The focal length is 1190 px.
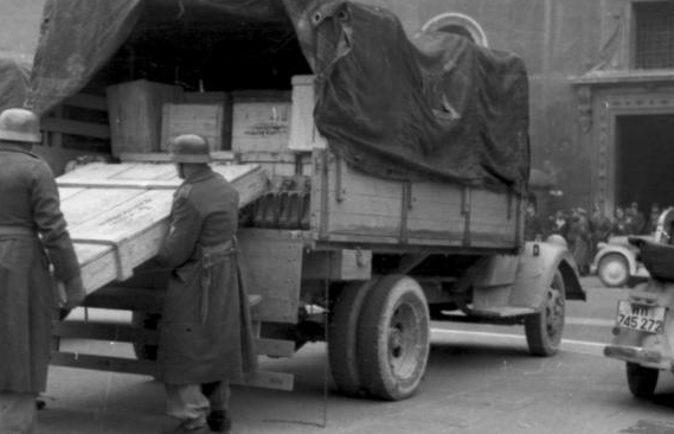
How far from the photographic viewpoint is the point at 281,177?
8.99m

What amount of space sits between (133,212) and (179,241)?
0.48 m

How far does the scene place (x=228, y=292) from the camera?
7620 millimetres

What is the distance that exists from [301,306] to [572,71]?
21.1 metres

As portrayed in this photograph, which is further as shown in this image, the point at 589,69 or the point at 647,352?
the point at 589,69

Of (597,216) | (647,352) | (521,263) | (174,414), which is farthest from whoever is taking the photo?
(597,216)

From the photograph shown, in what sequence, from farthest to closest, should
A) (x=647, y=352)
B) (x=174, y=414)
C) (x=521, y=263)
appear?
(x=521, y=263)
(x=647, y=352)
(x=174, y=414)

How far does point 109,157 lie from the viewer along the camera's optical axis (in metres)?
10.0

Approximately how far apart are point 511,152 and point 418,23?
1845 cm

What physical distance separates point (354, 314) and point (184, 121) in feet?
7.31

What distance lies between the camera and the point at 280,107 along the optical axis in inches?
371

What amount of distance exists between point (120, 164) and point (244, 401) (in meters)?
2.13

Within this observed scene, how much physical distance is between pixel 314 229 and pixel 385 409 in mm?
1641

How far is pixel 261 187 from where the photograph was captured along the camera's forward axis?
874cm

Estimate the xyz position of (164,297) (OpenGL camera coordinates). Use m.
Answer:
(-1.19, -0.55, -8.17)

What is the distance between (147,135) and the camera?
386 inches

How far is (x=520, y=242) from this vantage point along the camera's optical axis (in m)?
11.7

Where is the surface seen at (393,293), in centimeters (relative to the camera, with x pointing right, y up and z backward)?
(45, -60, -934)

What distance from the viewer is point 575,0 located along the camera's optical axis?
92.7ft

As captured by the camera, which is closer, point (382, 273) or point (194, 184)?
point (194, 184)

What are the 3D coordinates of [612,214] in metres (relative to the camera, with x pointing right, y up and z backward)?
(6.64, 0.07, -28.57)

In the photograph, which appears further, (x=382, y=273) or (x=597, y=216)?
(x=597, y=216)

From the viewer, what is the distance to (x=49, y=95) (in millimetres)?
9285
